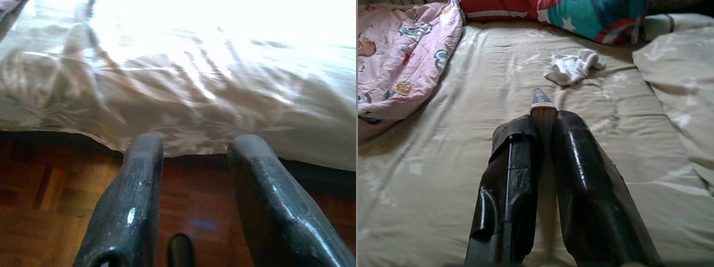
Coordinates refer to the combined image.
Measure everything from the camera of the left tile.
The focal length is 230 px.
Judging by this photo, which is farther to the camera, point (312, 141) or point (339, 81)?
point (312, 141)

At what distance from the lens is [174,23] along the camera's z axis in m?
0.315

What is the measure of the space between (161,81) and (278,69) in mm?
161

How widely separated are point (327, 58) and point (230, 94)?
0.141 m

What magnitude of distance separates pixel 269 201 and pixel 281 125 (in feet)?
0.986

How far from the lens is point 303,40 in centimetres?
31.0

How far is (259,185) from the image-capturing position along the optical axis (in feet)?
0.220

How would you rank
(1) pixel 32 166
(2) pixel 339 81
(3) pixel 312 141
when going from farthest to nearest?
(1) pixel 32 166, (3) pixel 312 141, (2) pixel 339 81

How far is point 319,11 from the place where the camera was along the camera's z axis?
1.064 ft

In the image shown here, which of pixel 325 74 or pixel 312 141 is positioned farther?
pixel 312 141

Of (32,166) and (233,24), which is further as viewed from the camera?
(32,166)

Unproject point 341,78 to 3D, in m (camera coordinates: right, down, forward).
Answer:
(0.219, -0.070, 0.299)

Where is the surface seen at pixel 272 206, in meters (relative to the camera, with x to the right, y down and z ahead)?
(0.025, 0.020, 0.060)

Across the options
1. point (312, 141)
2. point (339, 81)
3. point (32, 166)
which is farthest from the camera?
point (32, 166)

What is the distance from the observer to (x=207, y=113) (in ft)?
1.075

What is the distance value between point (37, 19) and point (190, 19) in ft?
0.698

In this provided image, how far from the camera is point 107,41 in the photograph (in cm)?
30.8

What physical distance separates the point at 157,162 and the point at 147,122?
0.960 ft

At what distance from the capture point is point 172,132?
38.8cm

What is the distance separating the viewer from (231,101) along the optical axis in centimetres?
31.5

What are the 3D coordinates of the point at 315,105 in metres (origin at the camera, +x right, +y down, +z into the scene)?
(0.189, -0.035, 0.308)

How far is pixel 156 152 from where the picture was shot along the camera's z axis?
0.083 meters

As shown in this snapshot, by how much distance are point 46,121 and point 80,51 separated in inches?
6.72
